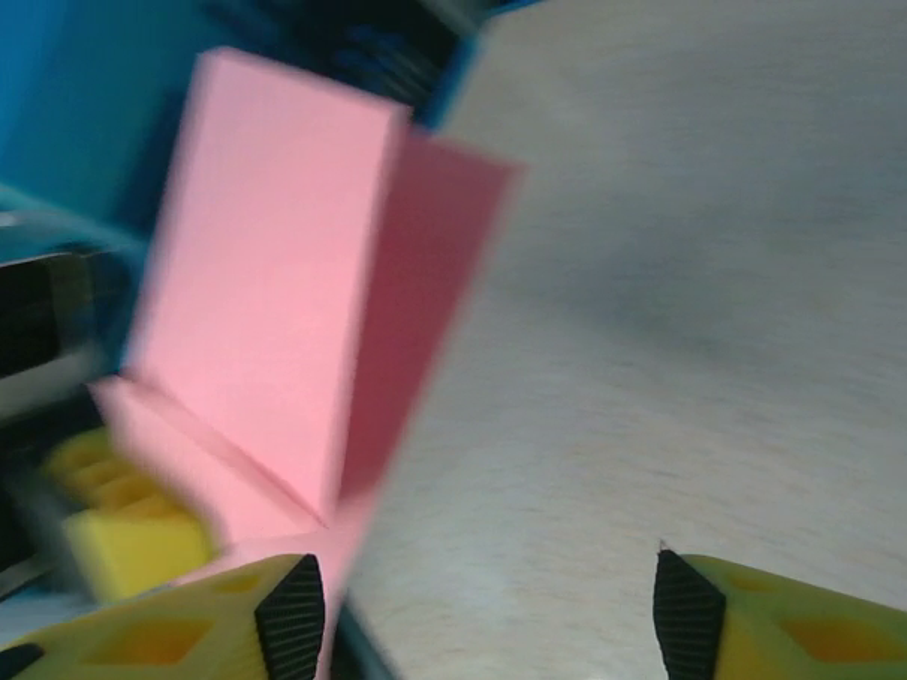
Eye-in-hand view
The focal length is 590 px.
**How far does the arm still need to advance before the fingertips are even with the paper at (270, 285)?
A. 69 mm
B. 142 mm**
A

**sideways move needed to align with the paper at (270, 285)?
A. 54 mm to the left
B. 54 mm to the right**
A

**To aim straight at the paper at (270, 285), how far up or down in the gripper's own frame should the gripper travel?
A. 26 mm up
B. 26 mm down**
A

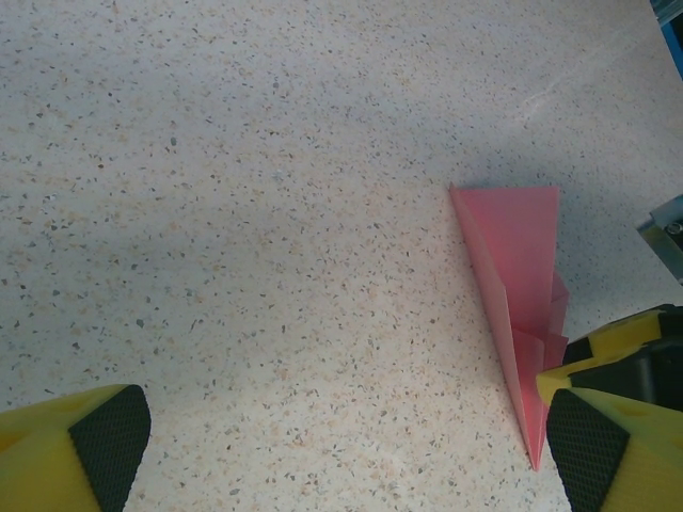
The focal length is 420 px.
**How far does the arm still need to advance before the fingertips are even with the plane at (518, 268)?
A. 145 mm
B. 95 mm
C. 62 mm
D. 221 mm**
D

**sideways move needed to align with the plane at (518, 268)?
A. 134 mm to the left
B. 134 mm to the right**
B

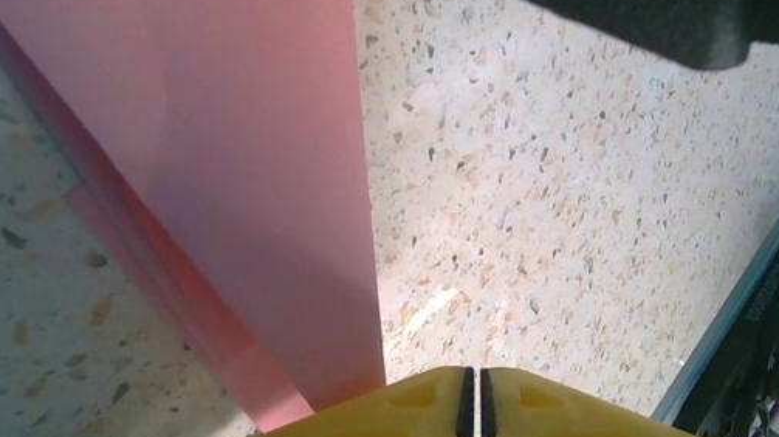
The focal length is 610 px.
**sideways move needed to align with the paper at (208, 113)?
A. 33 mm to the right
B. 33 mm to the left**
B

